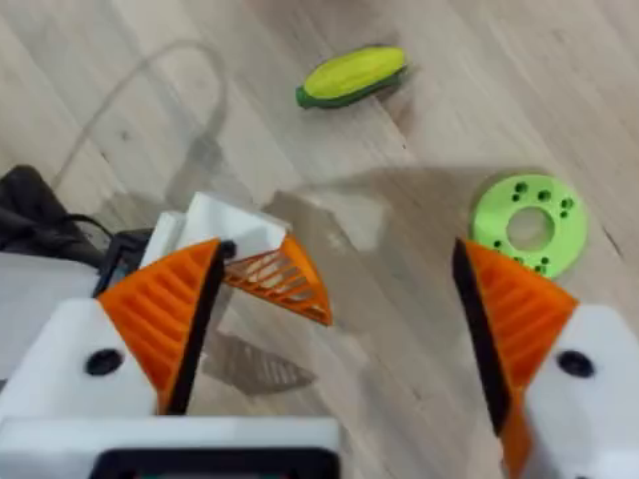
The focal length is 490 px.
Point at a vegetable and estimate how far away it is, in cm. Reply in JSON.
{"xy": [354, 75], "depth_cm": 39.0}
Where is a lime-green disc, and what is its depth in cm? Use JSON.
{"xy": [527, 225], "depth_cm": 41.3}
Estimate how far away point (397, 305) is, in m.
0.43
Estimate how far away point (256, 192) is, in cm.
43.7
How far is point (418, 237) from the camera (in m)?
0.43
